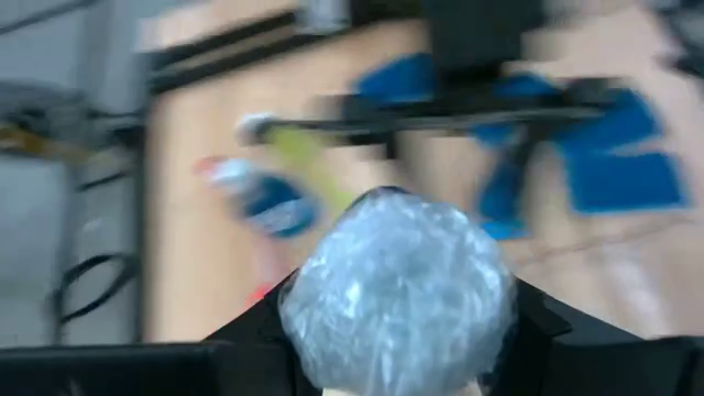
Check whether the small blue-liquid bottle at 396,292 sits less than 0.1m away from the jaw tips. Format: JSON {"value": true}
